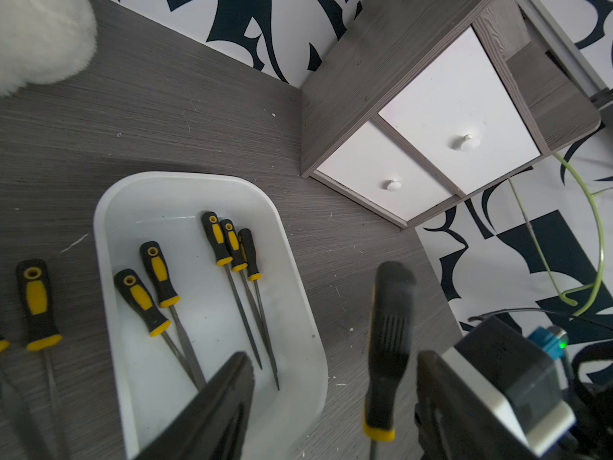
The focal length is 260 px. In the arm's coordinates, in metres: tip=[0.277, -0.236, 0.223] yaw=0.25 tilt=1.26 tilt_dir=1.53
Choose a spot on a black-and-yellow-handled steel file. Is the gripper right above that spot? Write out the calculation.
Black-and-yellow-handled steel file: at (389, 339)
Spot straight below the gripper: (166, 409)
Gap right in the image ≈ 0.008 m
Gap up in the image ≈ 0.005 m
Image right, in the arm's axes = (cos(yaw), sin(yaw)) = (cos(0.25), sin(0.25)) = (0.969, 0.247)
Image up, in the arm's axes = (-sin(yaw), cos(yaw)) = (-0.247, 0.969)
Move = gap right × image right + gap up × image up = 0.008 × (0.969, 0.247) + 0.005 × (-0.247, 0.969) = (0.007, 0.007) m
Goal = tip + move = (0.277, -0.236) + (0.007, 0.007) = (0.284, -0.229) m
Length of the move = √(0.007² + 0.007²) = 0.010 m
Lined up (within 0.02 m)? 0.010 < 0.02, so yes
